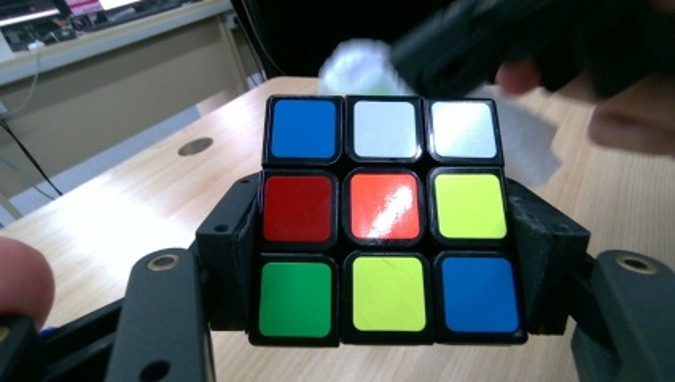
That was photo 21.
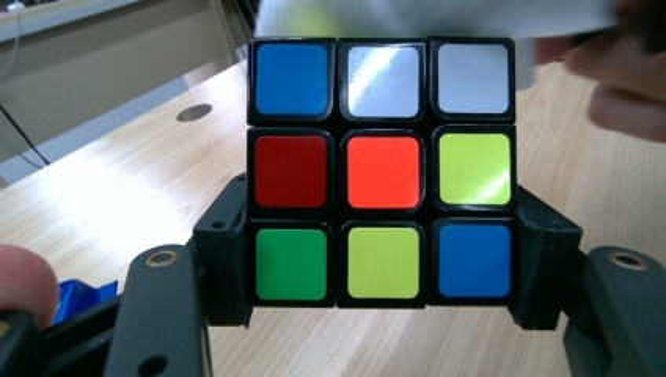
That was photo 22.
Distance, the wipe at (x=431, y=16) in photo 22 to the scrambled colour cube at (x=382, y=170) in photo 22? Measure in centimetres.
3.7
